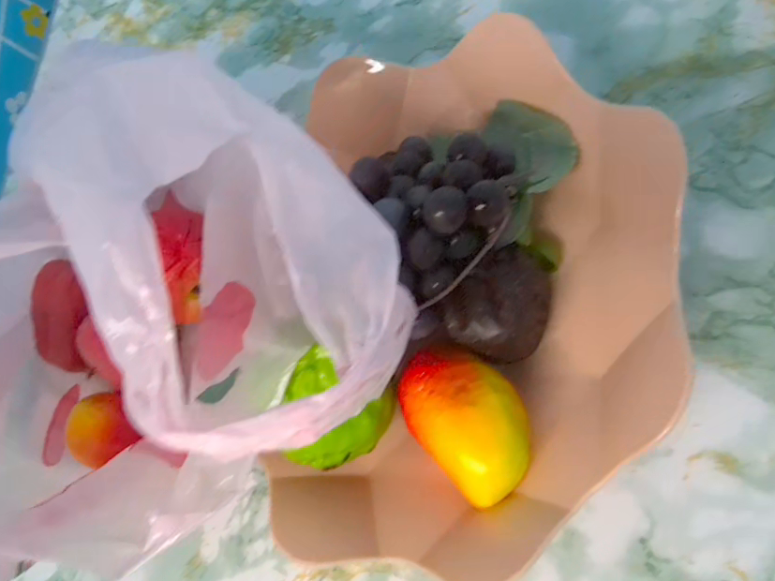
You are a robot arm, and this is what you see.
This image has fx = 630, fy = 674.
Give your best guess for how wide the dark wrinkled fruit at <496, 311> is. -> 4.8 centimetres
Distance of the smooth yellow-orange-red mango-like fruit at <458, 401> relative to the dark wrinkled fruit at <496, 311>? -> 4.1 centimetres
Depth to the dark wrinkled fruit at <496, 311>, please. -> 27.9 centimetres
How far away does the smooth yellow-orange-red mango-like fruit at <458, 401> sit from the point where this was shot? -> 27.3 centimetres
